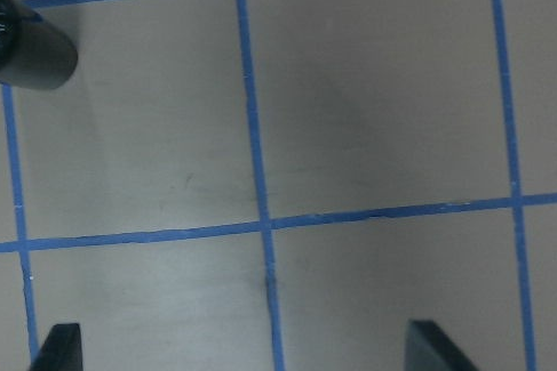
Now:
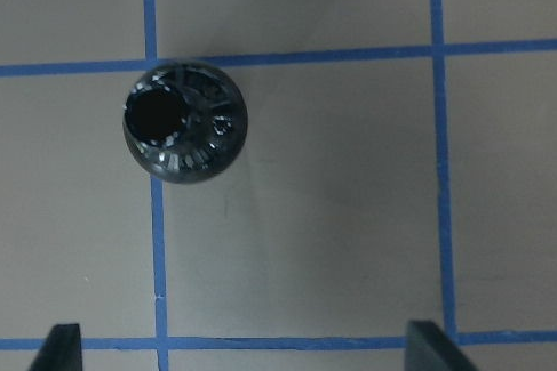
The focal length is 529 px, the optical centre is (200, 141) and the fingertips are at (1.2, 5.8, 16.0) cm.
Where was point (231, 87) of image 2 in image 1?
[11, 4]
